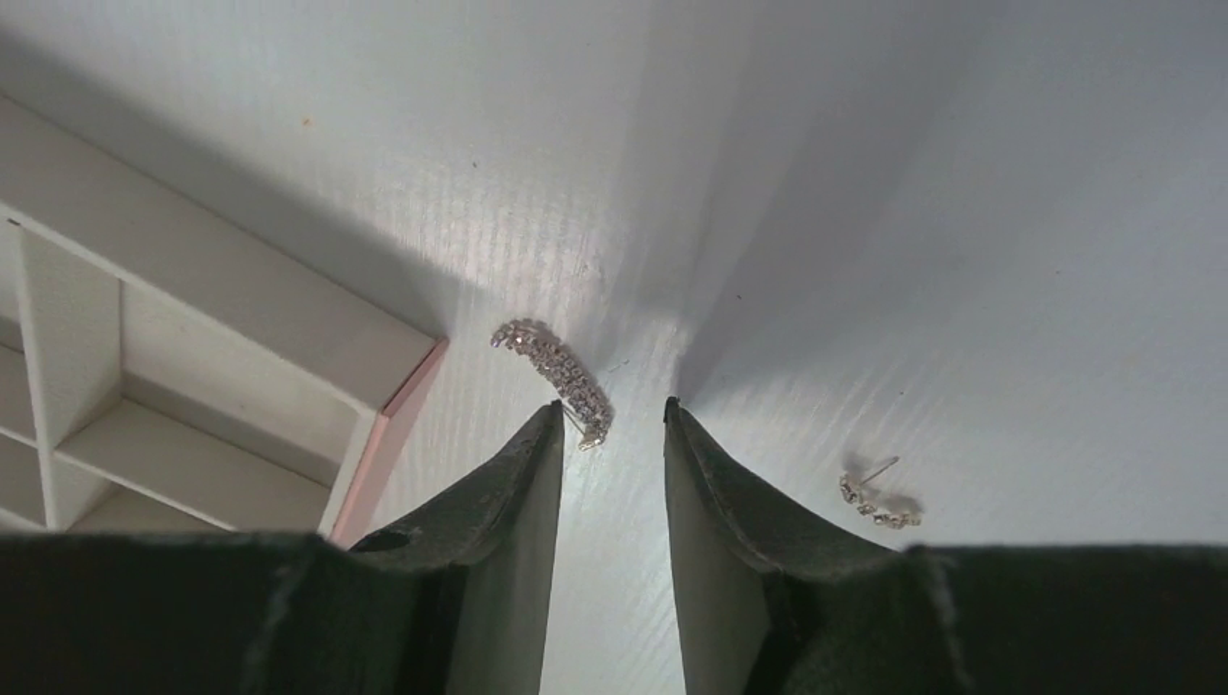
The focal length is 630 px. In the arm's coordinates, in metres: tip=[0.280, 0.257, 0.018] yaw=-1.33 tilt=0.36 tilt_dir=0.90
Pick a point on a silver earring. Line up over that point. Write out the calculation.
Silver earring: pixel (522, 333)
Where the gripper would land: (618, 402)
Gap right in the image ≈ -0.024 m
Gap up in the image ≈ 0.017 m
Image right, in the arm's axes = (cos(yaw), sin(yaw)) = (cos(-1.33), sin(-1.33)) = (0.238, -0.971)
Image up, in the arm's axes = (-sin(yaw), cos(yaw)) = (0.971, 0.238)
Move = gap right × image right + gap up × image up = -0.024 × (0.238, -0.971) + 0.017 × (0.971, 0.238) = (0.011, 0.027) m
Goal = tip + move = (0.280, 0.257) + (0.011, 0.027) = (0.291, 0.284) m
Length of the move = √(0.011² + 0.027²) = 0.029 m
Lined up already (within 0.02 m)? 0.029 ≥ 0.02, so no
